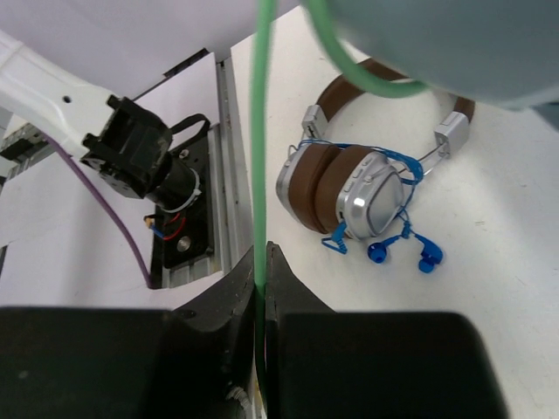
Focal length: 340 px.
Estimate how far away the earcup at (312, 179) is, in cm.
29.9
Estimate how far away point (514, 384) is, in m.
0.221
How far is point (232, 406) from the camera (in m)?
0.066
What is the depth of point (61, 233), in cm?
58.6
